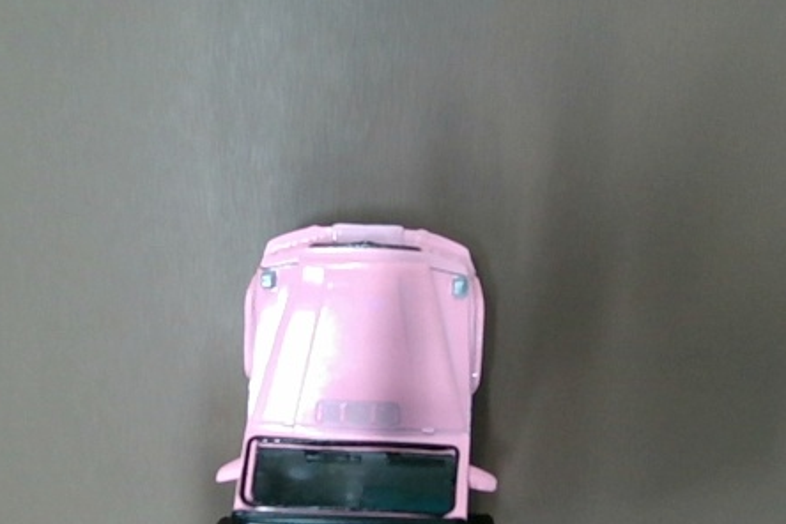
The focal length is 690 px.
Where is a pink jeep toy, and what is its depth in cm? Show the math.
Pixel: (362, 310)
Endpoints: (355, 513), (363, 225)
Size in the image = sqrt((363 - 355)^2 + (513 - 225)^2) = 288 px
Physical size ≈ 5.9 cm
Depth = focal length * physical size / size in the image = 690 * 5.9 / 288 = 14.1 cm
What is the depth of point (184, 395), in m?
0.172
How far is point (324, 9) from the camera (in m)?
0.158
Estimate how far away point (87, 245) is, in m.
0.167
